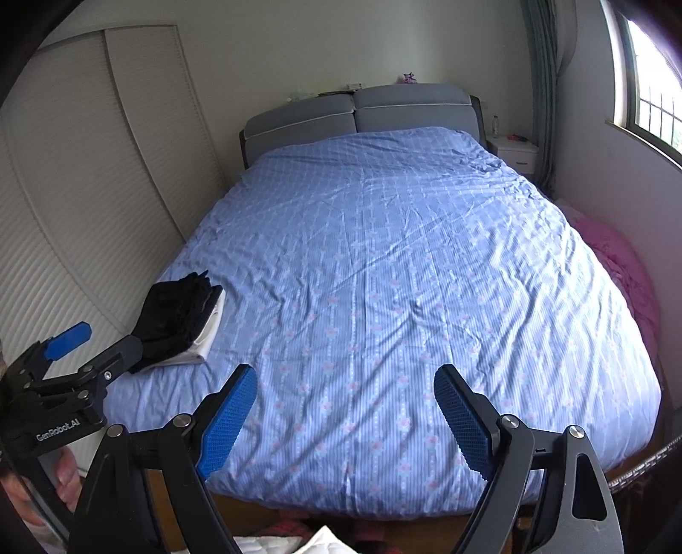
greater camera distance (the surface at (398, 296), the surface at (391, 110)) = The surface at (391, 110).
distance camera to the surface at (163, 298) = 66.4 centimetres.
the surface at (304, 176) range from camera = 128.2 centimetres.
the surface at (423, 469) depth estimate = 37.5 centimetres.
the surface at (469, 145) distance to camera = 130.0 centimetres.
